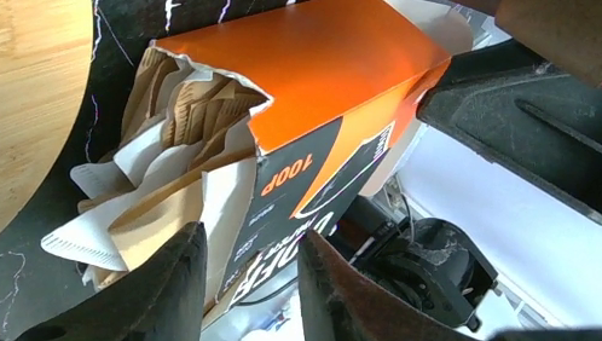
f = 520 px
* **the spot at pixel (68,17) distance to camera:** 9.3 centimeters
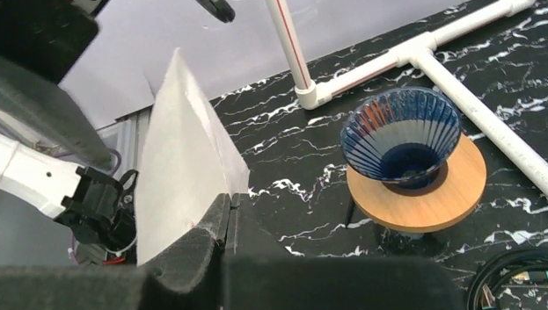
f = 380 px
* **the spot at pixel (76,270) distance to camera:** 3.2 centimeters
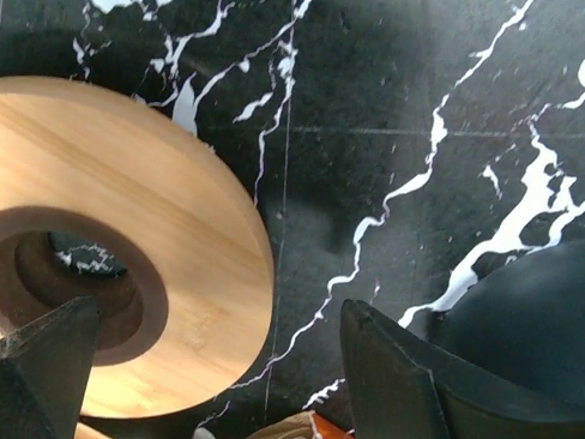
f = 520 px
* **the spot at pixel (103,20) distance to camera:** 12.8 centimeters
